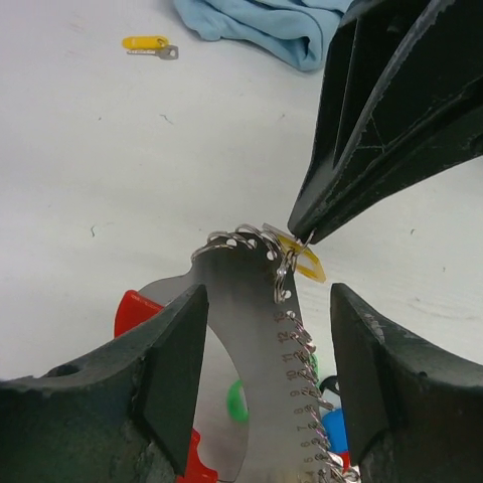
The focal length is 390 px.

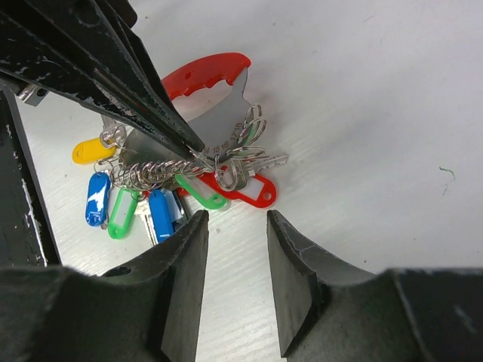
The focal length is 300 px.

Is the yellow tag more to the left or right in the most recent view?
Left.
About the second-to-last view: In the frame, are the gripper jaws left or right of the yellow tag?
Right.
